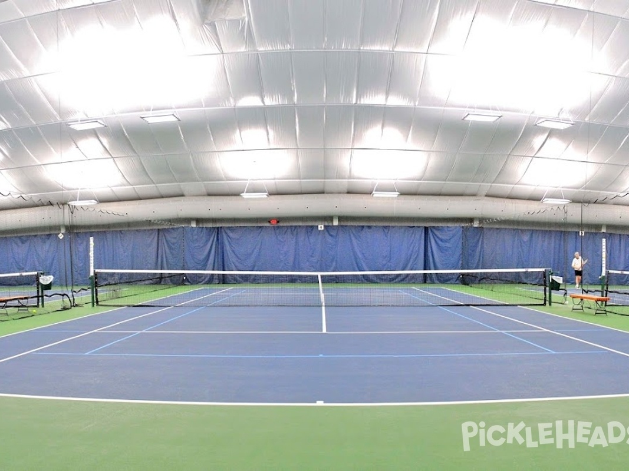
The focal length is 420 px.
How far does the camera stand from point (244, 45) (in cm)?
1378

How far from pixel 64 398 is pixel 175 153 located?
15.5 m

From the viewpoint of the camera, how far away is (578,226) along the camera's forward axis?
23.5 meters

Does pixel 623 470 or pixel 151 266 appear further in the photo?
pixel 151 266

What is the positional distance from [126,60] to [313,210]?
36.5 feet

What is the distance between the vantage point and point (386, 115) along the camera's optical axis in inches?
652

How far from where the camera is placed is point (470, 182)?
20605 millimetres

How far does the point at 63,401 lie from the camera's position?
15.1 feet

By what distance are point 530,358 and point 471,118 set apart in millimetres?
9844

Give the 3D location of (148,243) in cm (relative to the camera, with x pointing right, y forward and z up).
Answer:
(-958, 2428, -46)

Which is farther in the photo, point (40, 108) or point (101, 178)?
point (101, 178)

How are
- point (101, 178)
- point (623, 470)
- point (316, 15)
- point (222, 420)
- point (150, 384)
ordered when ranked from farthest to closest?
point (101, 178), point (316, 15), point (150, 384), point (222, 420), point (623, 470)

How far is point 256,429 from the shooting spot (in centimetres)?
380

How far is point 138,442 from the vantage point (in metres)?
3.55

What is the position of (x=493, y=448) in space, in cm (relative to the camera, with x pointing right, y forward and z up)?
(145, 337, -173)

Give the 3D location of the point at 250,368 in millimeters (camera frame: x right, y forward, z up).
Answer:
(-901, 5877, -1875)

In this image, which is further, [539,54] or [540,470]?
[539,54]

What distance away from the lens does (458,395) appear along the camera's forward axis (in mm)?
4643

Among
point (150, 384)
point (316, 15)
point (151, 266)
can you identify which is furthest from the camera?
point (151, 266)

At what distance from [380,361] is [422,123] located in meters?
12.9

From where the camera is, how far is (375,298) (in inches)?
633

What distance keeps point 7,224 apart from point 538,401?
27727 mm

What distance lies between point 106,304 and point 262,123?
8845 millimetres
